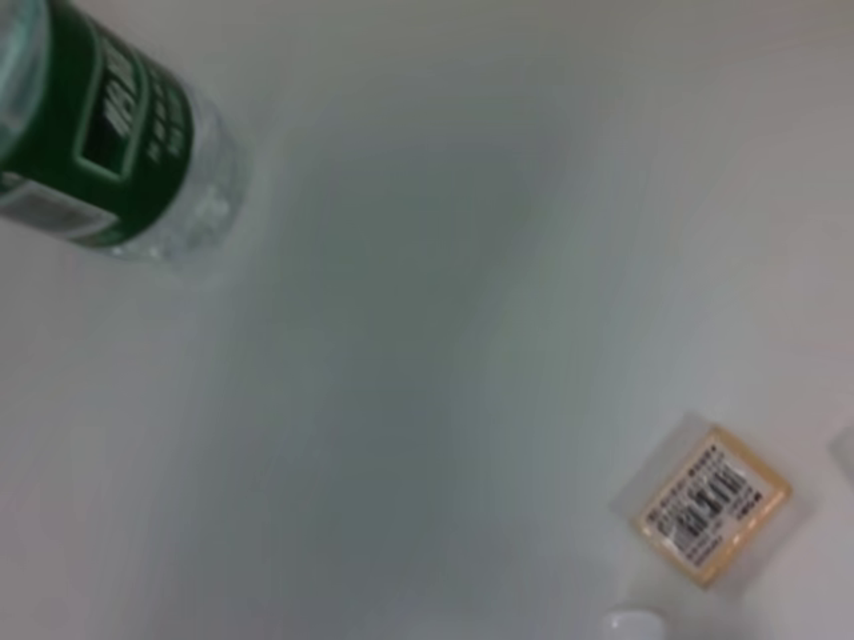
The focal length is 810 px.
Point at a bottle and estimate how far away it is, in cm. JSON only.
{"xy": [108, 148], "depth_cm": 20.7}
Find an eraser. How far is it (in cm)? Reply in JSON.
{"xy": [706, 504], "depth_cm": 19.0}
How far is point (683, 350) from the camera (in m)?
0.208
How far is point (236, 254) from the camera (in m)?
0.257
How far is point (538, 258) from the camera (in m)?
0.224
